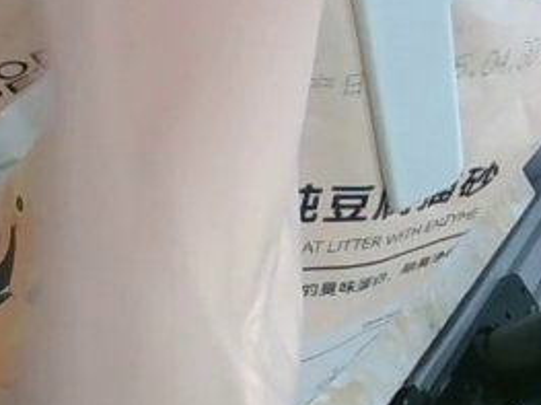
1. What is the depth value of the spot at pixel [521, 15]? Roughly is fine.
215mm
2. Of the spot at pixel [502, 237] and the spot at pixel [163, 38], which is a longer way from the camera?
The spot at pixel [502, 237]
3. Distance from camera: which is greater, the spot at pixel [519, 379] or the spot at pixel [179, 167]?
The spot at pixel [519, 379]
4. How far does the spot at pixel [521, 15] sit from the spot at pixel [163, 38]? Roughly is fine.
160mm
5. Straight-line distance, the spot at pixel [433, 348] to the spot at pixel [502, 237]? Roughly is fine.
171mm
